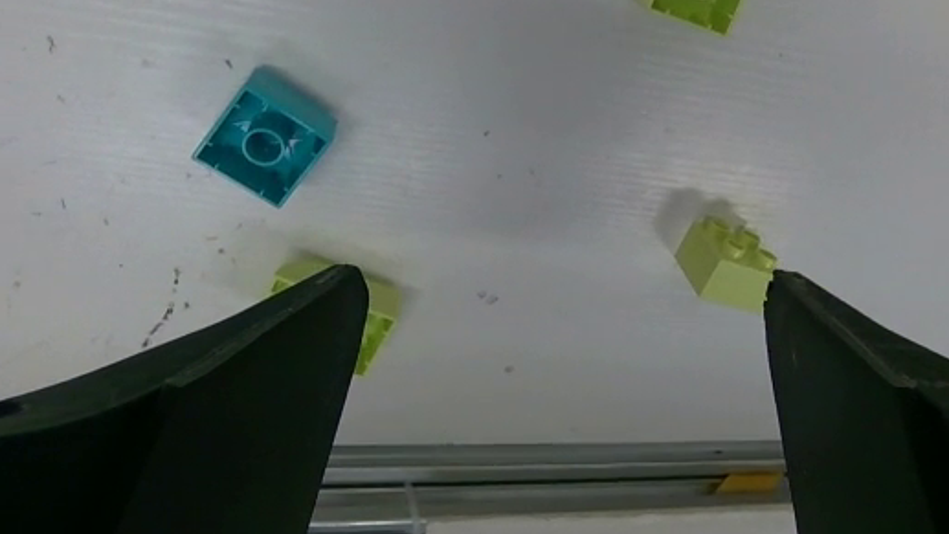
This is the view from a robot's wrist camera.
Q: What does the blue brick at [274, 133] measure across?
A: 3 cm.
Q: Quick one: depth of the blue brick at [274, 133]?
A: 23 cm.
